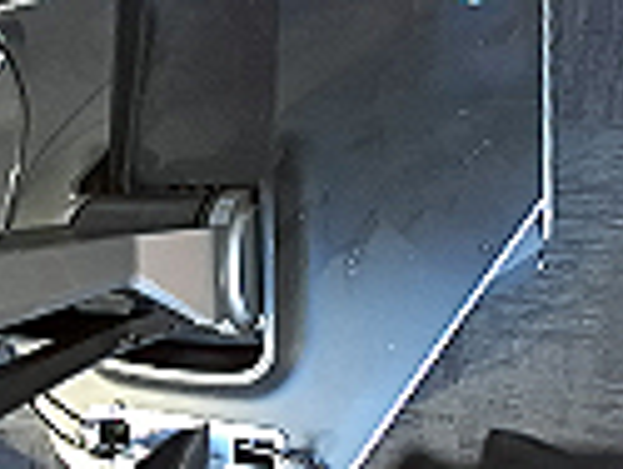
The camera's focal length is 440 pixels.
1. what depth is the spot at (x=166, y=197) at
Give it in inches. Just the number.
15
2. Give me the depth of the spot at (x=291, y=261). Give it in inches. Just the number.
16
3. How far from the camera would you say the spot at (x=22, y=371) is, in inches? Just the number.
8
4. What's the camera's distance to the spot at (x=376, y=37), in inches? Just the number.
16
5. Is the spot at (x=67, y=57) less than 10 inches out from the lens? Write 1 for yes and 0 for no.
0
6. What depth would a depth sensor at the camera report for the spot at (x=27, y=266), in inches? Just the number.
7
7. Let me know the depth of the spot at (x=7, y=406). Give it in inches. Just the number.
7
